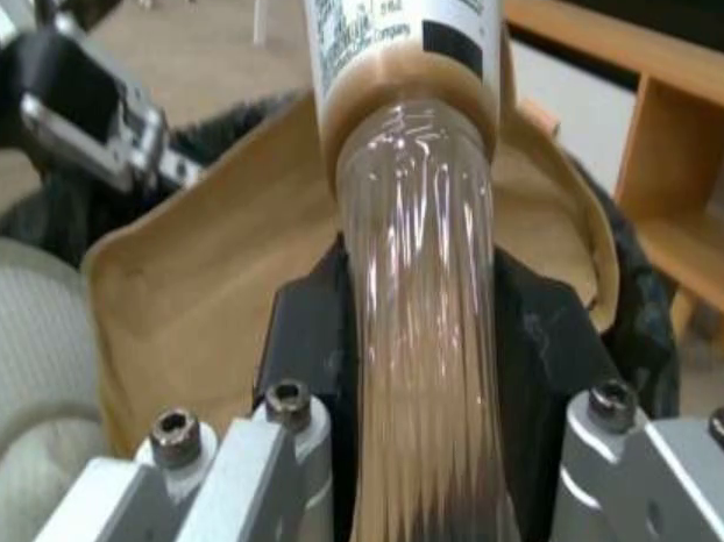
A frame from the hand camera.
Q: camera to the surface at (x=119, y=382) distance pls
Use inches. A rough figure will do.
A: 8 inches.
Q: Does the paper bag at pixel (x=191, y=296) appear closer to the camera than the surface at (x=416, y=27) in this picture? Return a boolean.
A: False
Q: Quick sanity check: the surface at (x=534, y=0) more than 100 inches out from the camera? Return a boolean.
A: False
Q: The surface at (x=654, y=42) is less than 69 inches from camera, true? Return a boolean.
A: True
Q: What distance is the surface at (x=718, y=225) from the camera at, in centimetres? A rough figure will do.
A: 118 centimetres.
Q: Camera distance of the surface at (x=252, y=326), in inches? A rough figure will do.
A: 8 inches.
